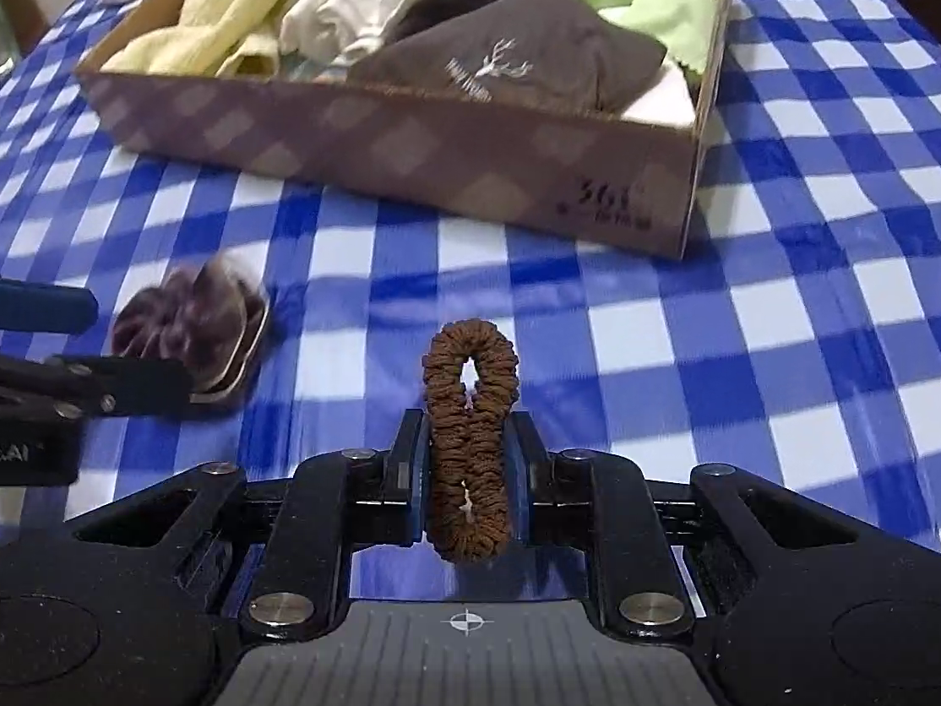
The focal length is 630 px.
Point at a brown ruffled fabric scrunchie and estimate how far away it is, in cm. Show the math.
Location: (470, 435)
Edges: (469, 319), (476, 562)
Size in the image = √((476 − 469)² + (562 − 319)²) = 243 px
Actual size ≈ 5.6 cm
Distance = focal length × actual size / size in the image = 630 × 5.6 / 243 = 14.5 cm
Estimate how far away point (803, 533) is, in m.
0.071
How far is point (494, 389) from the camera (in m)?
0.141
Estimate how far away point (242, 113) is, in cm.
26.8
